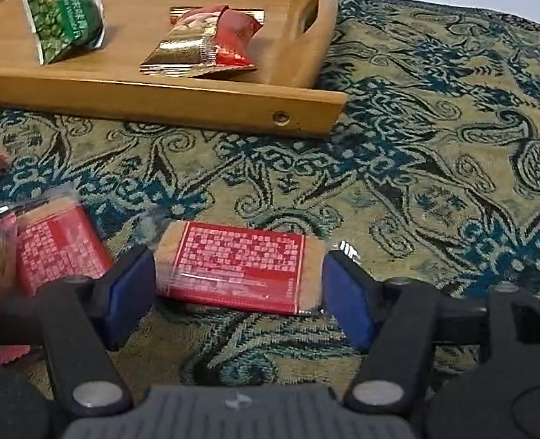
Q1. Is it the green packet at (66, 23) or the red cracker packet at (240, 262) that's farther from the camera? Format: JSON
A1. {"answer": "green packet"}

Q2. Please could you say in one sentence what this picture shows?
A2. It shows a robotic gripper positioned around a small wrapped packet on a patterned cloth, near a wooden tray with more packets.

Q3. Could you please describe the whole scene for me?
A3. A dark two-fingered gripper with blue pads reaches over a paisley-patterned cloth, with a clear-wrapped packet bearing a red label between its fingers. Another red-labelled packet lies to the left, and a wooden tray at the top holds a green packet and a shiny red and gold one.

Q4. Checking: how far is the patterned bedspread at (472, 149) from my camera right now in inches? Format: JSON
A4. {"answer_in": 9.7}

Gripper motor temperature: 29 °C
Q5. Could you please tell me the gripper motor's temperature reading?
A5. It is 29 °C.

Q6. The point at (9, 206) is how far from the camera in inches? Format: JSON
A6. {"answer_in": 7.7}

Q7. Distance, the patterned bedspread at (472, 149) to the green packet at (66, 23) in inches? Format: JSON
A7. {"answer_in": 10.3}

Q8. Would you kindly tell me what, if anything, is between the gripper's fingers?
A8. A clear-wrapped packet with a red label covered in pale writing is between the fingers.

